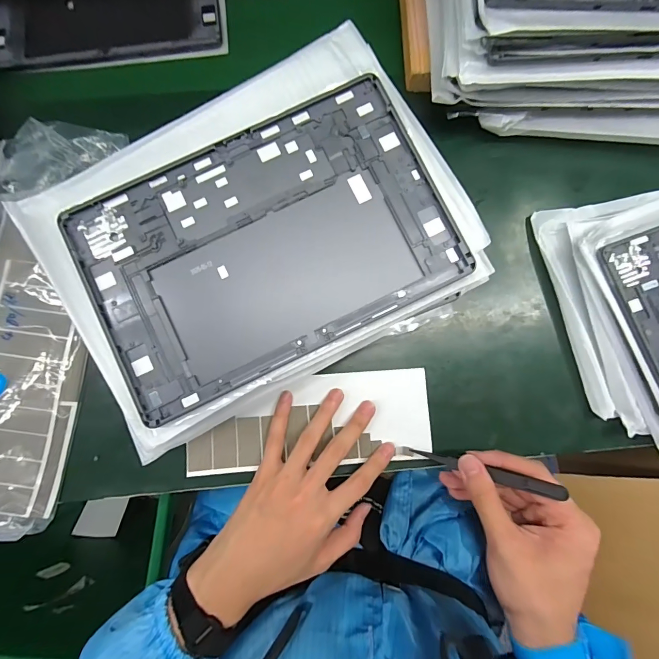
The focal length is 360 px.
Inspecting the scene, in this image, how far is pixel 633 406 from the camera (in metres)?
0.318

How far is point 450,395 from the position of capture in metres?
0.333

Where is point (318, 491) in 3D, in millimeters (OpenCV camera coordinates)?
(-9, 128, 298)

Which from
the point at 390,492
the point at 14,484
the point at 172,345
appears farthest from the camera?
the point at 390,492

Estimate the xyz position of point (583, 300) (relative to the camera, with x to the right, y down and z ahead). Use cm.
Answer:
(23.2, -2.9, 32.9)

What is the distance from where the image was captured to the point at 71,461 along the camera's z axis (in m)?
0.328

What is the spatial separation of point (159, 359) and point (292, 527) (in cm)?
16.5

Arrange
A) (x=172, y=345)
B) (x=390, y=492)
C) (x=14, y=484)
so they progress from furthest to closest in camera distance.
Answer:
(x=390, y=492), (x=14, y=484), (x=172, y=345)

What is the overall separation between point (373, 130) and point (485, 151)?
0.159 metres

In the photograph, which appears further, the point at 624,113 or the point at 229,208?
the point at 624,113

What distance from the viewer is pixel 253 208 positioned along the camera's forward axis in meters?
0.256

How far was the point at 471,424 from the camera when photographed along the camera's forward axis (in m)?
0.332

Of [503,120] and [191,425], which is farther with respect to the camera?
[503,120]

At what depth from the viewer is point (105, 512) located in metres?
0.725

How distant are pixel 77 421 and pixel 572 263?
47.7 cm

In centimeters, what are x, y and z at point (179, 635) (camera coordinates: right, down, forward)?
(-11.1, 22.4, 28.2)

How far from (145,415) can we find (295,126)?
232mm

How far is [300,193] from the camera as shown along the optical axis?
0.256 meters

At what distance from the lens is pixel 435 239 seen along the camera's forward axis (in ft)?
0.841

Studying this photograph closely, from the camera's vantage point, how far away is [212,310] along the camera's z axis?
0.256m

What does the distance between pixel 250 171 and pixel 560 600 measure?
35.9 centimetres

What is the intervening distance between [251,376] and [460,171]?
11.32 inches
